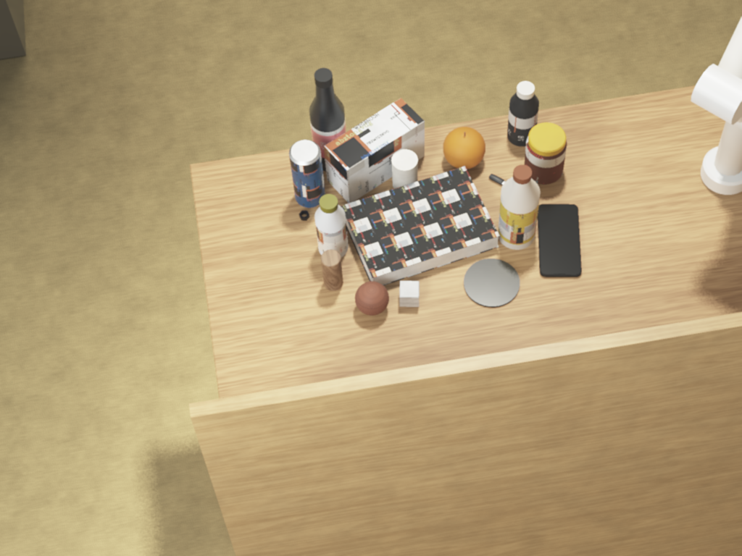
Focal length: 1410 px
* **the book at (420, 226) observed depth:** 2.38 metres
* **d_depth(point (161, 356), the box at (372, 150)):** 0.80 metres
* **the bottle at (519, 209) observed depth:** 2.29 metres
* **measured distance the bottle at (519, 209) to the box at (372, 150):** 0.28 metres
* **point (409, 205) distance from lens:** 2.41 metres
